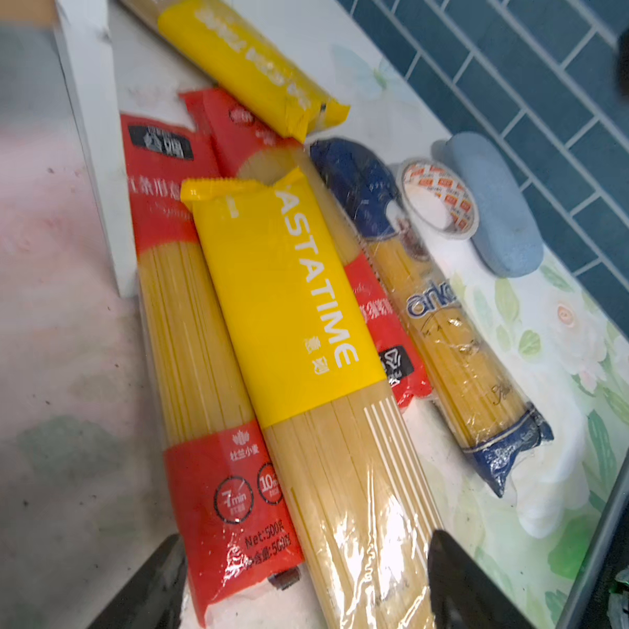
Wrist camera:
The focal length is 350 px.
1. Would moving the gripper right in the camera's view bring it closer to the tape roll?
yes
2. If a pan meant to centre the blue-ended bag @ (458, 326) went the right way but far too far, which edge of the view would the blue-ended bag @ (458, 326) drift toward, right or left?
left
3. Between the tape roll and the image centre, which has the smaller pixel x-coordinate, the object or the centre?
the centre
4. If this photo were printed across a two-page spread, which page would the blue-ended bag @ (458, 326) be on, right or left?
right
